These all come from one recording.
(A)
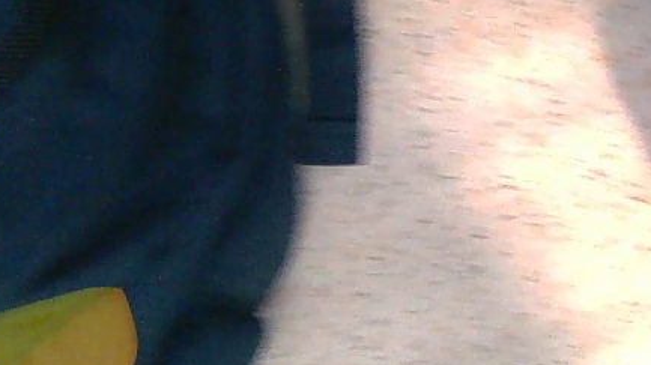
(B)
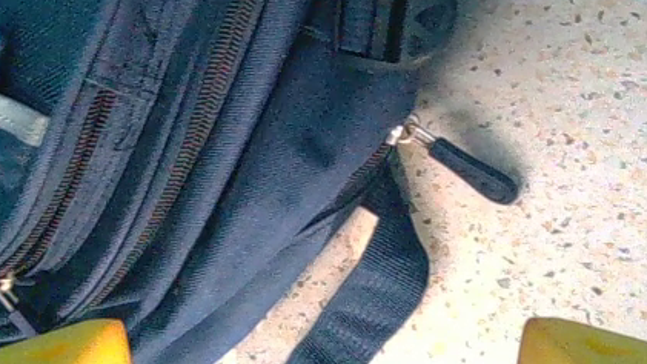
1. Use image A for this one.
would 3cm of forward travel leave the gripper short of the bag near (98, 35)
yes
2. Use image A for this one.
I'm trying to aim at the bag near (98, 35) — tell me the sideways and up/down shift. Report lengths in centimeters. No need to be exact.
8cm left and 2cm up should do it.
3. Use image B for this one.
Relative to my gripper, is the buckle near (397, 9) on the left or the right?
Easy: right.
